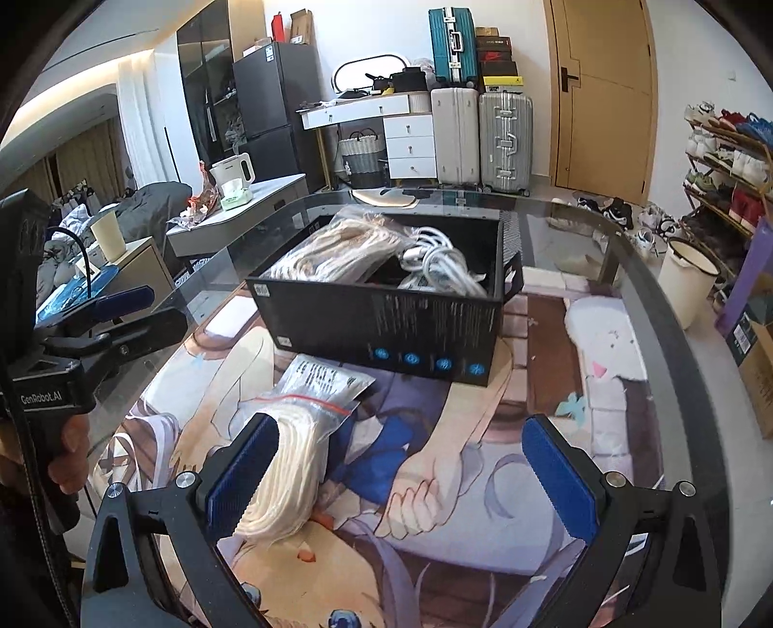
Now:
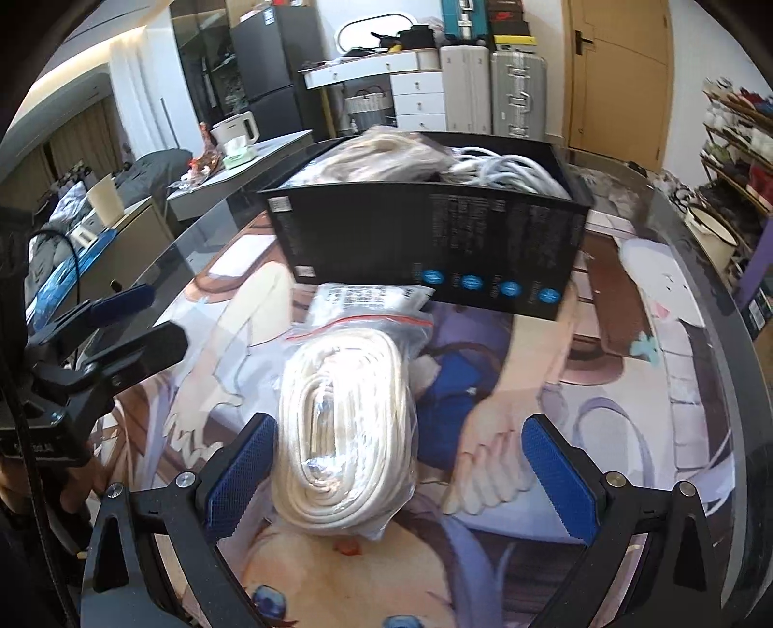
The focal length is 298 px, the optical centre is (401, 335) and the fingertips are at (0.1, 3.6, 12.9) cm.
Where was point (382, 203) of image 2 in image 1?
[337, 299]
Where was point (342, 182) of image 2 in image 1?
[307, 279]
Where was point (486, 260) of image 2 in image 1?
[421, 343]
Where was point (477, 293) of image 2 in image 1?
[417, 367]
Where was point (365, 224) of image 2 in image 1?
[327, 313]
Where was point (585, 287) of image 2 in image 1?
[522, 353]
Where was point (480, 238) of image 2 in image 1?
[414, 327]
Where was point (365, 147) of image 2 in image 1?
[332, 236]
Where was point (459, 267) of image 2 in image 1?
[401, 347]
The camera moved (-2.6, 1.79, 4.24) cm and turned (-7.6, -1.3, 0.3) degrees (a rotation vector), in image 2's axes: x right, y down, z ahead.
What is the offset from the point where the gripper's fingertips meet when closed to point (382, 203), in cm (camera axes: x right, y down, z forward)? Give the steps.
In image 1: (337, 299)
Lens distortion: too large to triangulate
Estimated depth ≈ 13.2 cm
Right of the camera ≈ -0.9 cm
Down from the camera ≈ -6.3 cm
Offset = (right, down, depth) - fingertips = (-0.9, -6.3, 13.2) - (0.1, 3.6, 12.9) = (-1.0, -9.9, 0.3) cm
Between the fingers? no
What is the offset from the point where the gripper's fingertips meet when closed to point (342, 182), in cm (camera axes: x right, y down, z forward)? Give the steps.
In image 1: (307, 279)
Lens distortion: too large to triangulate
Estimated depth ≈ 13.0 cm
Right of the camera ≈ -2.9 cm
Down from the camera ≈ -7.5 cm
Offset = (right, down, depth) - fingertips = (-2.9, -7.5, 13.0) - (0.1, 3.6, 12.9) = (-3.0, -11.1, 0.1) cm
Between the fingers? no
